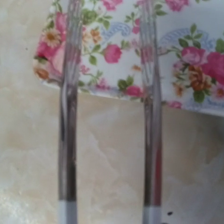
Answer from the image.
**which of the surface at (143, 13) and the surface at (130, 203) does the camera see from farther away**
It's the surface at (143, 13).

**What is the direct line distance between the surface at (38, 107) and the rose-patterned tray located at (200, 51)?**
Around 12.9 cm, point to point.

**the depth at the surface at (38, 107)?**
Maybe 18.3 cm.

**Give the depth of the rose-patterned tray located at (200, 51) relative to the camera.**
Somewhere near 16.3 cm.

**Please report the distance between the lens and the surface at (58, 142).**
Around 17.3 cm.

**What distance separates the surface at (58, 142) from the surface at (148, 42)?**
I'd say 10.0 cm.

